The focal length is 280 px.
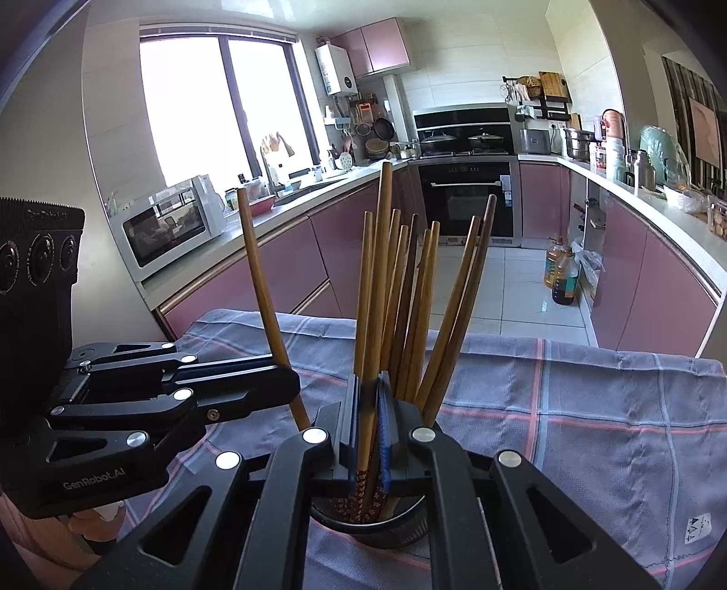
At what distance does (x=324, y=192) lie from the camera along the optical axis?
3.898 ft

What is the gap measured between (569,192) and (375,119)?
1903 mm

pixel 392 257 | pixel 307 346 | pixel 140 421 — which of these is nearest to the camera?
pixel 140 421

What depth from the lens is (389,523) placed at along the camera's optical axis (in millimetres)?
104

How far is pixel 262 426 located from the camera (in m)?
0.28

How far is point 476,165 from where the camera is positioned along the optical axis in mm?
1821

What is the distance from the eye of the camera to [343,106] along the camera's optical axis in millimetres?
2033

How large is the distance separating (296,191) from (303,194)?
0.07 meters

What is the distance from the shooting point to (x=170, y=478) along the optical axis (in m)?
0.23

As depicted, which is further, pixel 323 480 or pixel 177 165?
pixel 177 165

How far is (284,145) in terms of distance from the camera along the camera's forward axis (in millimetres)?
1287

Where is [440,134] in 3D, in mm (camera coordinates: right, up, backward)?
(670, 1605, -2052)

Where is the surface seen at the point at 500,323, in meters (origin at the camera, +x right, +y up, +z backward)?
(0.743, -0.050, -1.410)

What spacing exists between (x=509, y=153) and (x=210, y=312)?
2.28 meters

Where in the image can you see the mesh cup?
(368, 528)

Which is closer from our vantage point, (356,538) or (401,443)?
(401,443)

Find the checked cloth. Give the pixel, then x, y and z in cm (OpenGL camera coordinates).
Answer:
[590, 408], at (21.8, -9.1, -19.2)

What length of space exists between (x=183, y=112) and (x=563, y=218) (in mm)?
2685

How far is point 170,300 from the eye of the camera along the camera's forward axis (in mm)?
625
